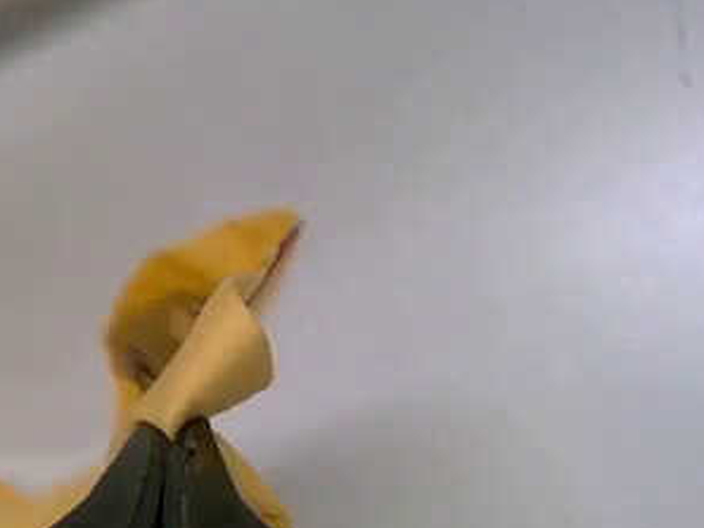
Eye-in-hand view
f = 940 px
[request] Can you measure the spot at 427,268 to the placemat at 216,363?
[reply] 0.329 metres
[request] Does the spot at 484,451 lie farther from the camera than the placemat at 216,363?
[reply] yes
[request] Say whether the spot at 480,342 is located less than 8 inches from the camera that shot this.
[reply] no
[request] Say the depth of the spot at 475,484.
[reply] 0.447 metres
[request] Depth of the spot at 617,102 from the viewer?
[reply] 0.464 metres
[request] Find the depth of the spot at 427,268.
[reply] 0.476 metres
